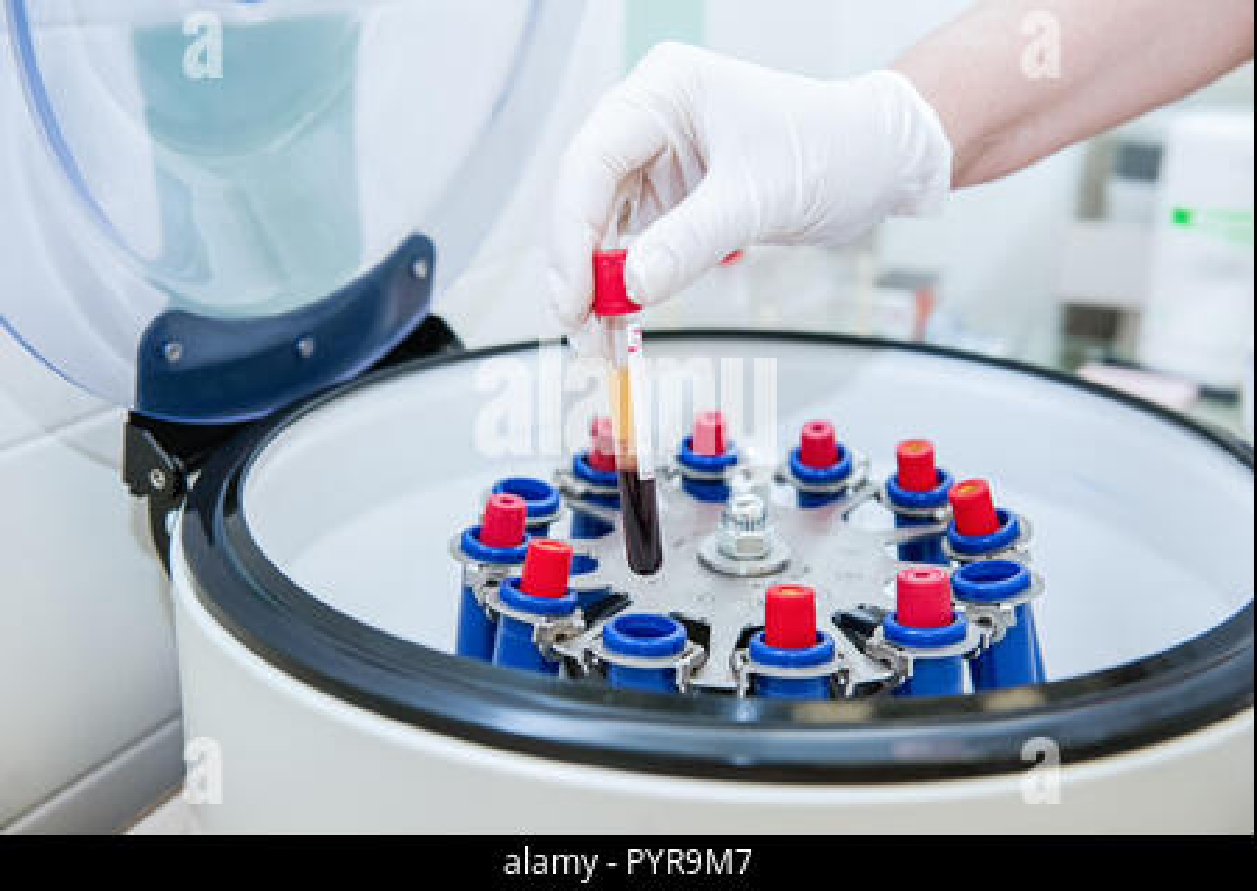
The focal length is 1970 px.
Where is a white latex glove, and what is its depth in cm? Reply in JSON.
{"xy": [736, 168], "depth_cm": 68.8}
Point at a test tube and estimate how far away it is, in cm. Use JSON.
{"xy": [629, 411], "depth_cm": 66.1}
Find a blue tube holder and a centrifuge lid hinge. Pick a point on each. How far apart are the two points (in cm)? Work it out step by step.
Blue tube holder: pixel (470, 601), depth ≈ 67.6 cm
Centrifuge lid hinge: pixel (196, 442), depth ≈ 70.7 cm
Gap in the image plane ≈ 11.5 cm
Depth gap = 70.7 - 67.6 = 3.1 cm
Total distance = sqrt(gap in the image plane^2 + depth gap^2) = sqrt(11.5^2 + 3.1^2) = 11.9 cm
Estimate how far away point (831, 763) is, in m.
0.512
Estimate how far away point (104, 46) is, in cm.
62.7
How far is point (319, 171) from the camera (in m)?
0.731
